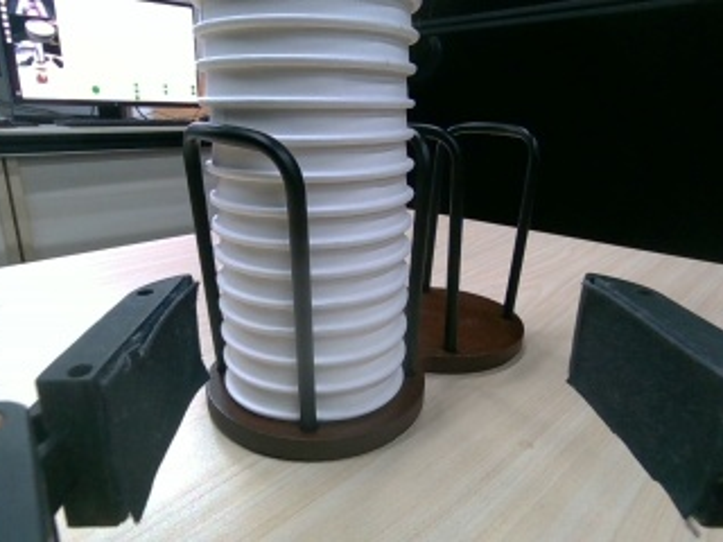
Input: From this vantage point, how far off is point (116, 342) (centimetres)? A rough figure will do. Tell me briefly.
Output: The range from the camera to point (116, 342) is 7 cm.
Input: how far away is point (450, 459) from the camera in this shot
I need it in centimetres. A rough figure will do. Tell me briefly.
Output: From the lens, point (450, 459) is about 20 cm away.
Input: Say which is more distant from the camera: point (432, 95) or point (514, 360). Tell me briefly.
Output: Of the two, point (432, 95) and point (514, 360), the farther is point (432, 95).
Input: Tell me: point (694, 159) or point (396, 403), which is nearer the camera? Tell me briefly.
Output: Between point (694, 159) and point (396, 403), the one closer to the camera is point (396, 403).
Input: Camera distance of point (715, 71) (centimetres)? A rough figure will do. Tell me briefly.
Output: Along the camera's viewing axis, point (715, 71) is 88 cm out.
